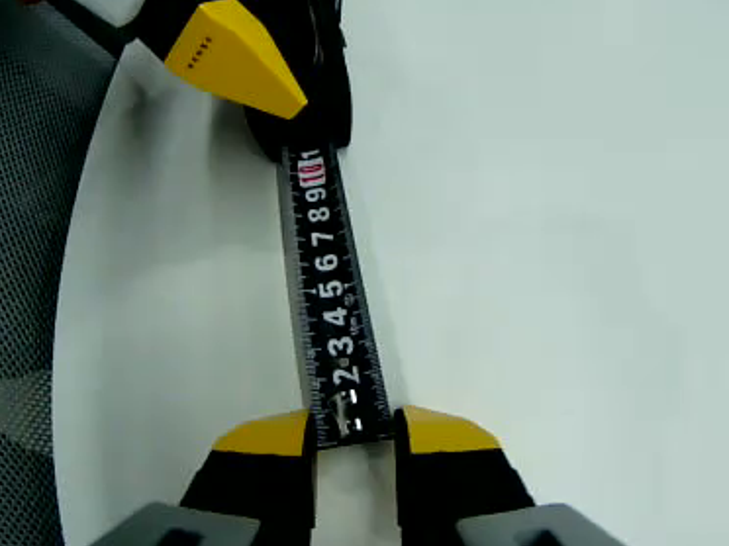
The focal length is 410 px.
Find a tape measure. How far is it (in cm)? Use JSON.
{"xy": [349, 408], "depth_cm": 11.1}
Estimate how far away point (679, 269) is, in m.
0.136
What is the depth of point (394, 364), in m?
0.133
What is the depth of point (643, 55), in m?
0.205
